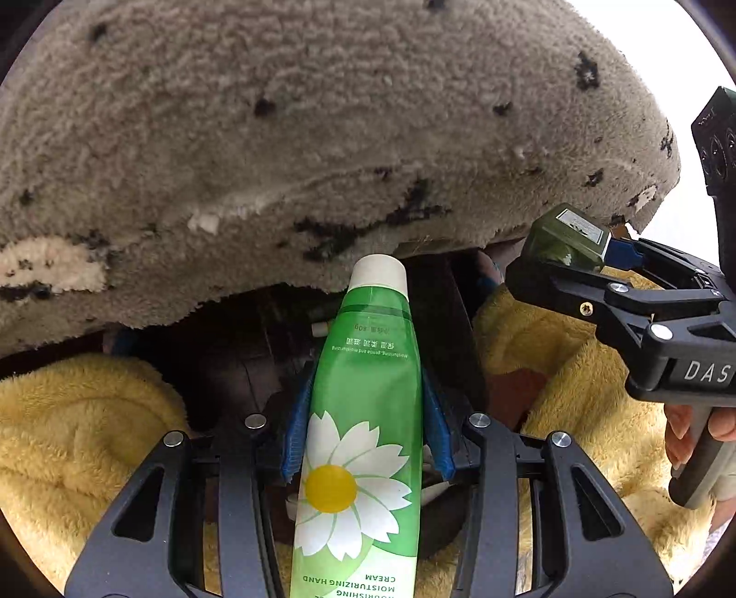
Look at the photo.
depth reading for the green hand cream tube near <364, 405> (millimeters)	93
nearer of the grey fleece blanket near <322, 129> and point <481, 180>	grey fleece blanket near <322, 129>
closer: point <472, 472> or point <570, 168>	point <472, 472>
